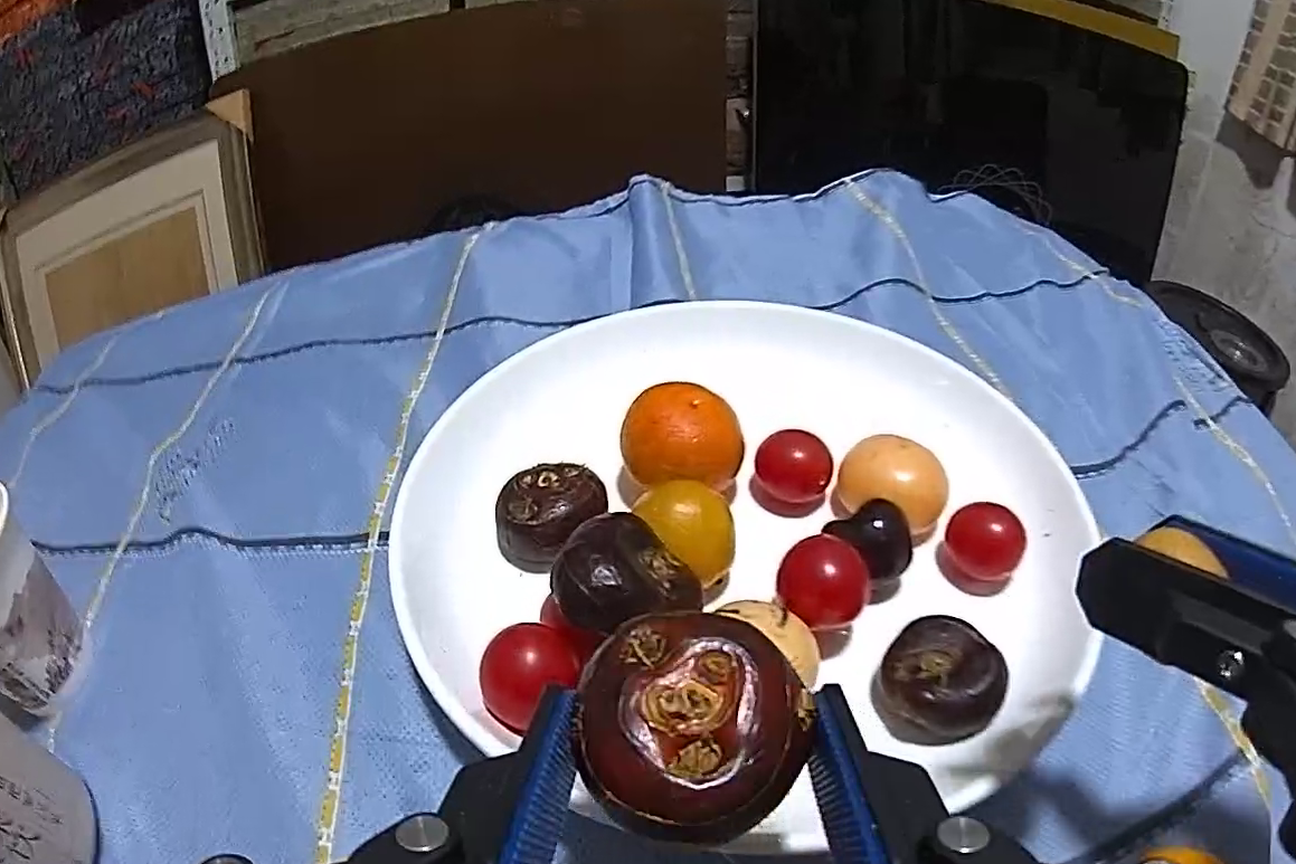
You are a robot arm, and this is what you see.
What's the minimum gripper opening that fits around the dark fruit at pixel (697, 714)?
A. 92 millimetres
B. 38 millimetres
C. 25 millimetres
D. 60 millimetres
B. 38 millimetres
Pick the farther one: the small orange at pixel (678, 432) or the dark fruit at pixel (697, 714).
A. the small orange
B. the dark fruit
A. the small orange
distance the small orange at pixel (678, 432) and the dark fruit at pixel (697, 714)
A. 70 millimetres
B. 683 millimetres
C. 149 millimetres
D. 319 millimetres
C. 149 millimetres
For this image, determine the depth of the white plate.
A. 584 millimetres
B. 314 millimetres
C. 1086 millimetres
B. 314 millimetres
